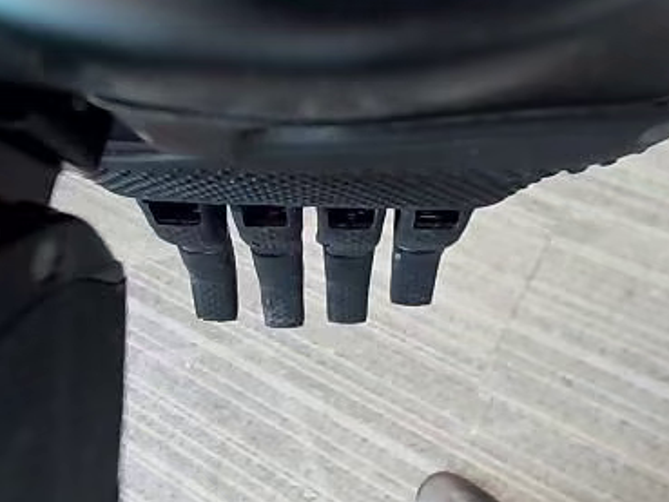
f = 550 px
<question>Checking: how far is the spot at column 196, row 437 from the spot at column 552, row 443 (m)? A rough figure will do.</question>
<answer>0.43 m.</answer>
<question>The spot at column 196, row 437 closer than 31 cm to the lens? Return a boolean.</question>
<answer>False</answer>
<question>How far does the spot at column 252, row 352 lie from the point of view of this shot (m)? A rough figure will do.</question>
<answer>0.72 m.</answer>
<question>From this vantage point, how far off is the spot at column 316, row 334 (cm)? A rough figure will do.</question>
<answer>70 cm.</answer>
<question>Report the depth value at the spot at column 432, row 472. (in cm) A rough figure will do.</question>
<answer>63 cm.</answer>
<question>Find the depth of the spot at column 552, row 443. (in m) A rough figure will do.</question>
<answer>0.61 m.</answer>
